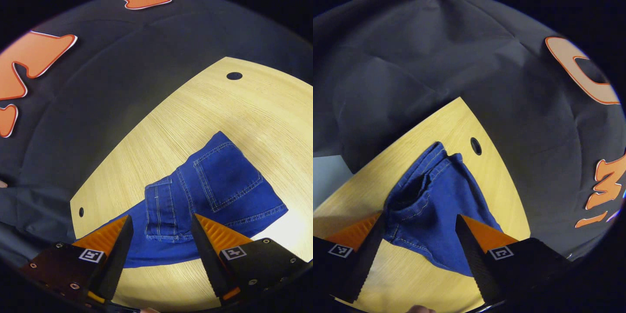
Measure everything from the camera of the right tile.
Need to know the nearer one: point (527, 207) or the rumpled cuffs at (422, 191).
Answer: the rumpled cuffs at (422, 191)
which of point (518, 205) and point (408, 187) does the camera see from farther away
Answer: point (518, 205)
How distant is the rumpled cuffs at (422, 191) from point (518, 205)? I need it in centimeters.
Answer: 46.8cm
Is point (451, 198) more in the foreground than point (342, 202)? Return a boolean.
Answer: false
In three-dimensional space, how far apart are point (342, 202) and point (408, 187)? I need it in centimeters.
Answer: 8.4cm
